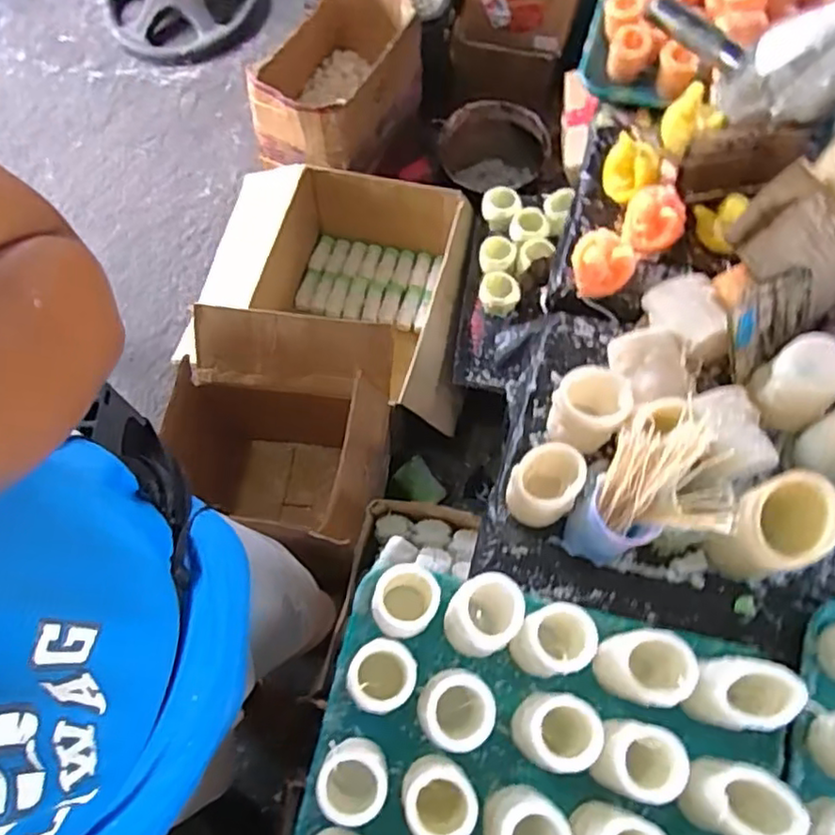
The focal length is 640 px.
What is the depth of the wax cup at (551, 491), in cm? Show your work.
Endpoints: (546, 442), (546, 528)
Actual size ~ 9.1 cm
Apparent size = 528 - 442 = 86 px
Distance = focal length * actual size / apparent size = 640 * 9.1 / 86 = 67.7 cm
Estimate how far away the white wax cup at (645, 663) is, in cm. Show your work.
Endpoints: (592, 668), (699, 668)
Actual size ~ 10.2 cm
Apparent size = 699 - 592 = 107 px
Distance = focal length * actual size / apparent size = 640 * 10.2 / 107 = 61.0 cm
